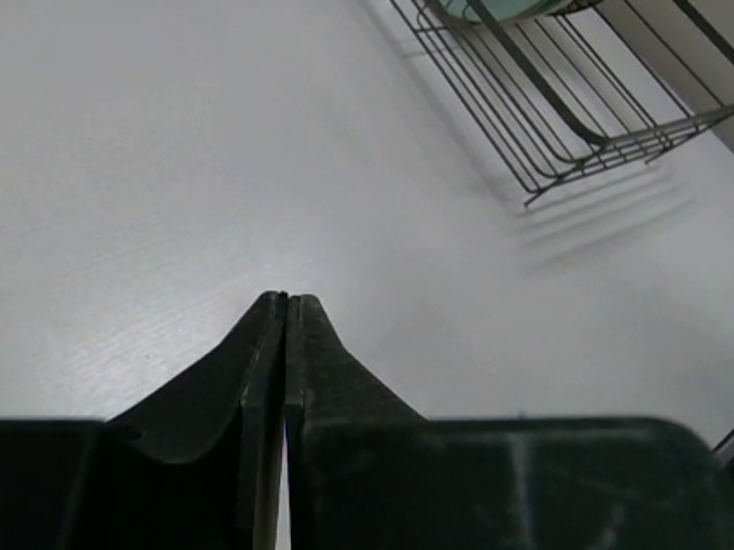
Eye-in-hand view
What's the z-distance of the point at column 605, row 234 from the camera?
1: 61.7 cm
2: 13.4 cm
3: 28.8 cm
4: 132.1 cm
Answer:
1
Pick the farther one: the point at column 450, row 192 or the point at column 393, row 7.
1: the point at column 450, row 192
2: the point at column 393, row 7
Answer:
2
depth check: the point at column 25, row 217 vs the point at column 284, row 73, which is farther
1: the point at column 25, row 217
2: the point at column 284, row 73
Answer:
2
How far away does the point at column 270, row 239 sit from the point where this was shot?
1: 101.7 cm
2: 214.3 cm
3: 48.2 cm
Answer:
3
